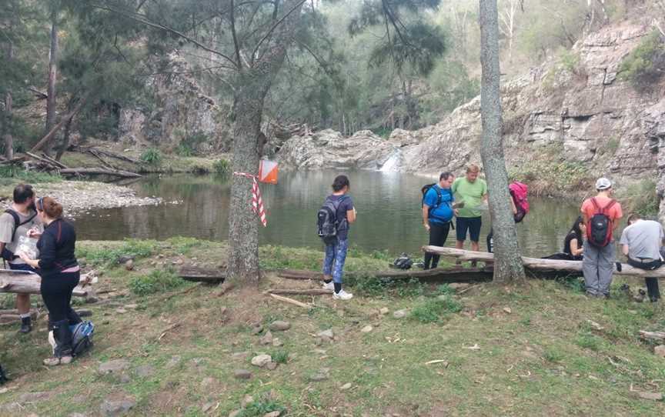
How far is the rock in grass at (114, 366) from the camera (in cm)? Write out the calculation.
Opposite edges: (97, 368), (128, 363)
Physical size: about 33.3 cm
Size in the image = sqrt((128 - 97)^2 + (368 - 363)^2) = 31 px
Focal length: about 530 px
Depth = focal length * physical size / size in the image = 530 * 33.3 / 31 = 569.3 cm
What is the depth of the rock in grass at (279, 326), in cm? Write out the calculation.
Opposite edges: (269, 325), (290, 325)
Physical size: about 26.4 cm
Size in the image = 290 - 269 = 21 px
Depth = focal length * physical size / size in the image = 530 * 26.4 / 21 = 666.3 cm
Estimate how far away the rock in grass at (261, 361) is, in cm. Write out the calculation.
Opposite edges: (250, 361), (272, 359)
Physical size: about 22.2 cm
Size in the image = sqrt((272 - 250)^2 + (361 - 359)^2) = 22 px
Depth = focal length * physical size / size in the image = 530 * 22.2 / 22 = 534.8 cm
